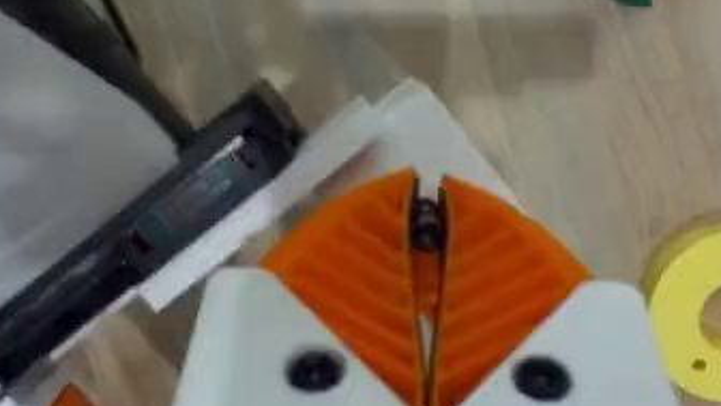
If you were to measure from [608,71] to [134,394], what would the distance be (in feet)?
0.930

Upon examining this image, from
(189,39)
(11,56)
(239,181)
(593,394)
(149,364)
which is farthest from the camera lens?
(149,364)

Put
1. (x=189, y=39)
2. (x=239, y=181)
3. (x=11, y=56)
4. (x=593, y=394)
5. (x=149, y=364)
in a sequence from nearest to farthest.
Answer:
(x=593, y=394) → (x=11, y=56) → (x=239, y=181) → (x=189, y=39) → (x=149, y=364)

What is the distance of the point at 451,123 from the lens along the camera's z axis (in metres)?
0.196

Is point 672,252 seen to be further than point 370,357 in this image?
Yes

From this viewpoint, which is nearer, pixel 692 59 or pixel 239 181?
pixel 239 181

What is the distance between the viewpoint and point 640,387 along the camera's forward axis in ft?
0.395

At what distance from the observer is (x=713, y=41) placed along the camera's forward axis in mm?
369

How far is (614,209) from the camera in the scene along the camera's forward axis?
0.385m

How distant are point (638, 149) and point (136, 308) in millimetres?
259

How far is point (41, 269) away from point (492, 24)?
0.250 meters

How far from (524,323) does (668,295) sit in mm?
272

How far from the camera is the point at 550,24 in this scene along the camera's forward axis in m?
0.367

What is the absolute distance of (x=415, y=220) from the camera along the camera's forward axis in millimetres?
164

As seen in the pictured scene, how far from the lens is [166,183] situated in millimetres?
184

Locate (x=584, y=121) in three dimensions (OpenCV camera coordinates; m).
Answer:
(0.110, -0.040, 0.377)

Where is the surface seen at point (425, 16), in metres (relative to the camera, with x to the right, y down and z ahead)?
(0.031, -0.089, 0.366)

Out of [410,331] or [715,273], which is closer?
[410,331]

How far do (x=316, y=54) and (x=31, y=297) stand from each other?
0.696ft

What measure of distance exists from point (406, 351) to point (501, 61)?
0.264 meters

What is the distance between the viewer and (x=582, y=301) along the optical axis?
13.8cm

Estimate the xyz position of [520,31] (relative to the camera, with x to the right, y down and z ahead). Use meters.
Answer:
(0.077, -0.082, 0.368)

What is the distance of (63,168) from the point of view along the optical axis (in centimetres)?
16.0
